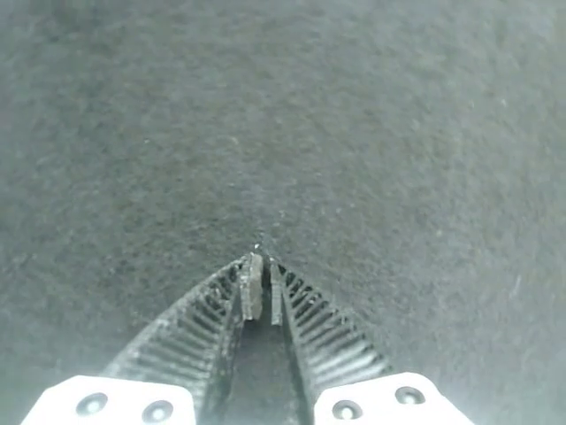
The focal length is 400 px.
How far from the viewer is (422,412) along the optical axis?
76mm

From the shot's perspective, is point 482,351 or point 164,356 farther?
point 482,351

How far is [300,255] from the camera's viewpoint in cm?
13.9

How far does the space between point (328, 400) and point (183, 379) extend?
0.101 ft

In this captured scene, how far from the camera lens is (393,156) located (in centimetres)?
13.8

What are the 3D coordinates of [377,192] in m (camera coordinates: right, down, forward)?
(0.034, -0.005, 0.138)

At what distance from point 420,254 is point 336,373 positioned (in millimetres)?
63

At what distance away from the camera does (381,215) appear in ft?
0.452

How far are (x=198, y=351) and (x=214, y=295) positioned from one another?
0.76 inches

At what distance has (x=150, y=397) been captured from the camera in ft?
0.244

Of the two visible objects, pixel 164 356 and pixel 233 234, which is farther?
pixel 233 234

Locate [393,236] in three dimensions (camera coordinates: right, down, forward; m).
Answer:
(0.039, 0.010, 0.137)

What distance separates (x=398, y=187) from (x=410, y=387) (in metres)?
0.073

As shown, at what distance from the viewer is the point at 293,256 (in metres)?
0.139

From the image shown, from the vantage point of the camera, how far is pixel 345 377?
3.42 inches

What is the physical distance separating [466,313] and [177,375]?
0.095m

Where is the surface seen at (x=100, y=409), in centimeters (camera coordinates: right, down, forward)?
(-3.3, 3.7, 7.4)

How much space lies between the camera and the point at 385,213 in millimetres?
138

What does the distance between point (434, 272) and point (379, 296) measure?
0.78 inches

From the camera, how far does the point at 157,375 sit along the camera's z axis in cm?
8.6

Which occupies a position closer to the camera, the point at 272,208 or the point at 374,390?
the point at 374,390
